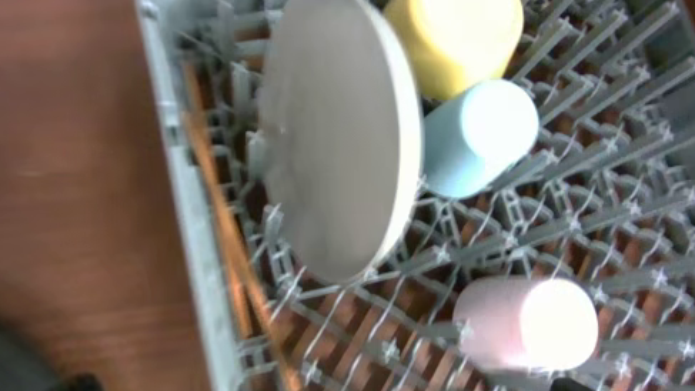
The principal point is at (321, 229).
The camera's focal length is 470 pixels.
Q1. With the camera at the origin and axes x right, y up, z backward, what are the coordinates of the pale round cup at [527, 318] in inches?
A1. (5.3, -2.3, -11.9)

